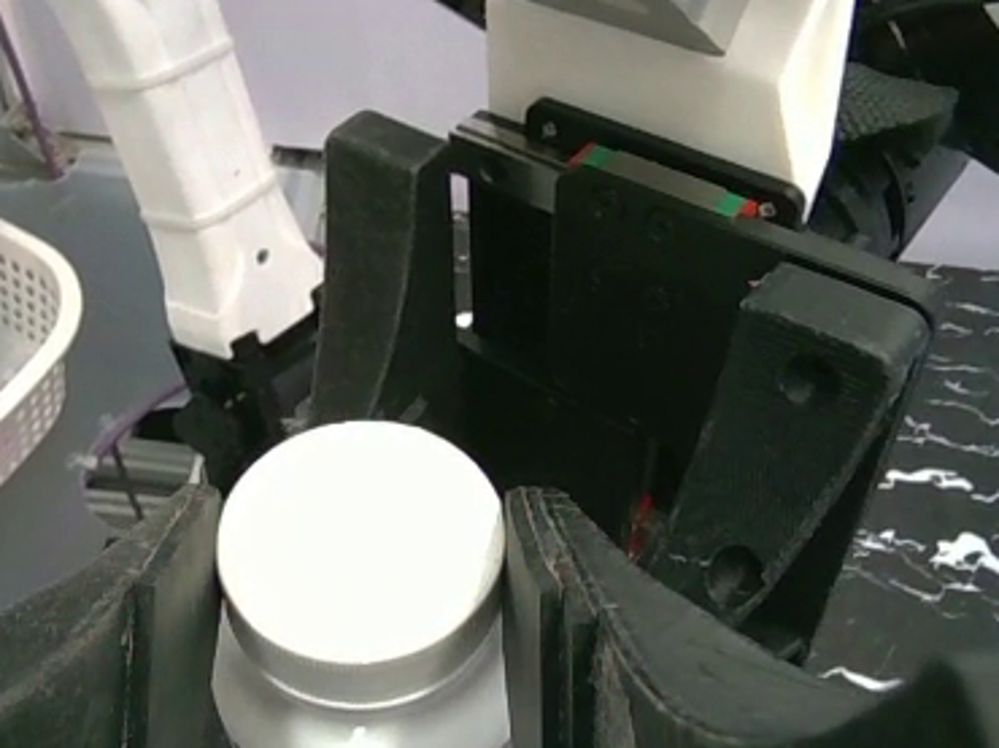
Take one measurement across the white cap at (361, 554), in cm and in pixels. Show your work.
True size ~ 4.0 cm
Endpoints: (361, 422), (361, 703)
Size in pixels = 703 - 422 = 281 px
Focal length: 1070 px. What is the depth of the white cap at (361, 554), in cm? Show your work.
Distance from the camera = focal length * true size / size in pixels = 1070 * 4.0 / 281 = 15.2 cm
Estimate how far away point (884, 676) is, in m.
0.554
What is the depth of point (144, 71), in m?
0.410
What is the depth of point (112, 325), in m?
0.687
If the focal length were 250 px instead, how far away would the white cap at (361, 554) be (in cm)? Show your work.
Distance from the camera = focal length * true size / size in pixels = 250 * 4.0 / 281 = 3.6 cm
